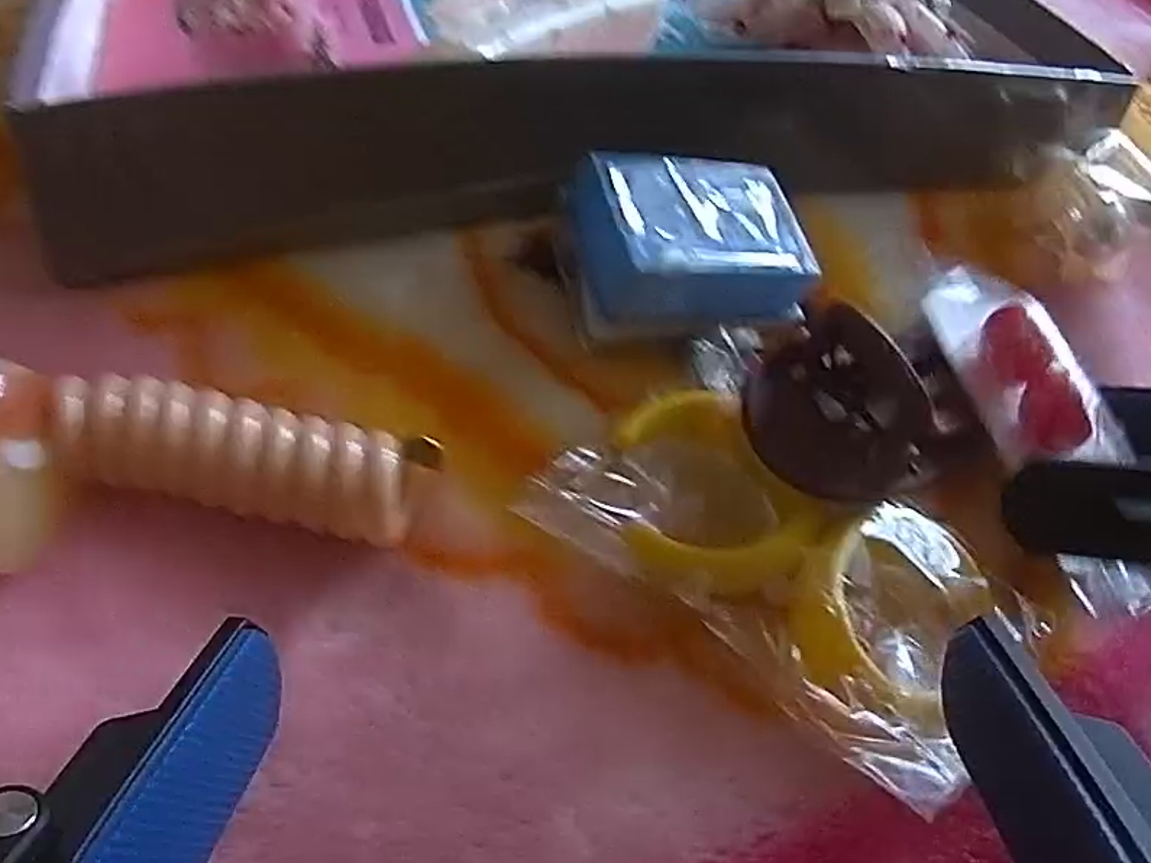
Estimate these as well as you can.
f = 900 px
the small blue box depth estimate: 155 millimeters.
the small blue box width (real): 45 millimeters.
